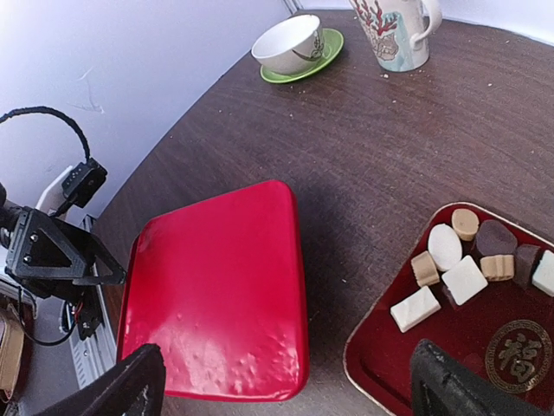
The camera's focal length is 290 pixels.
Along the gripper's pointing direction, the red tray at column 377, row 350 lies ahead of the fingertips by 79 mm.
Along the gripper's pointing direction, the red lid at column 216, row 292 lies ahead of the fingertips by 116 mm.
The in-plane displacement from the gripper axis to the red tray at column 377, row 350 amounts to 74 mm to the right and 98 mm down.
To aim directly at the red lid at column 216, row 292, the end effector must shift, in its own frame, down.
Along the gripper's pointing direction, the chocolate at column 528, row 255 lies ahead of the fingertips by 68 mm.
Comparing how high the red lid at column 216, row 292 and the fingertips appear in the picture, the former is higher.
